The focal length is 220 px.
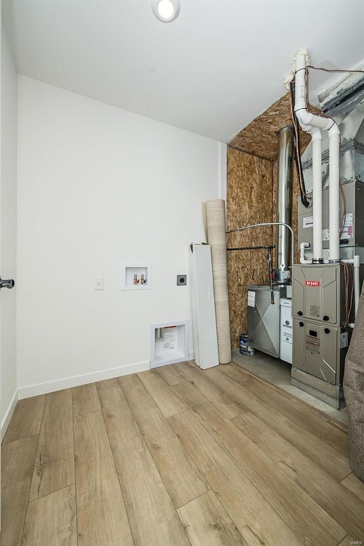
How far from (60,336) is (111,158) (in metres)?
1.79

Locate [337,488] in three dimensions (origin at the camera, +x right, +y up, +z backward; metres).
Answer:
(0.78, -1.08, -1.11)

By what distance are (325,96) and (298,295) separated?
74.9 inches

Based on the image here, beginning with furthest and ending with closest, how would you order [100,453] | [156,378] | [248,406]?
[156,378], [248,406], [100,453]

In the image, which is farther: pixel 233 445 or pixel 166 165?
pixel 166 165

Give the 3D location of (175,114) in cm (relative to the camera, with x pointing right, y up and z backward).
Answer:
(-7, 170, -238)

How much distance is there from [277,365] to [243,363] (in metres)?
0.37

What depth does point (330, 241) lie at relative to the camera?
6.31 ft

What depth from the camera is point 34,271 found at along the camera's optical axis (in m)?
1.93

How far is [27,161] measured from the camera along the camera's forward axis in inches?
74.6

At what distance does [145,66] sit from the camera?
1.81m

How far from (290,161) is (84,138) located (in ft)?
7.55

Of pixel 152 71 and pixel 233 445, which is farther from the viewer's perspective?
pixel 152 71

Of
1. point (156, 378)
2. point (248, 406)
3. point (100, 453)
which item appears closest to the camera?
point (100, 453)

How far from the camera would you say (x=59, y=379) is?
6.61 ft

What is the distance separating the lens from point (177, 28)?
4.98 feet

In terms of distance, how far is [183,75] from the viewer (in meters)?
1.89

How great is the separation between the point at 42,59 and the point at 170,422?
2936 mm

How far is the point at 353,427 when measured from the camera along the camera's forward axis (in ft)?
3.85

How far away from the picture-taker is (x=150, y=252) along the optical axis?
8.02ft

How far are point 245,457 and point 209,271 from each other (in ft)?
5.56

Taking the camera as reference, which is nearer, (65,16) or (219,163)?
(65,16)

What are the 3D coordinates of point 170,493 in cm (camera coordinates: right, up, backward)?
(-5, -109, -110)
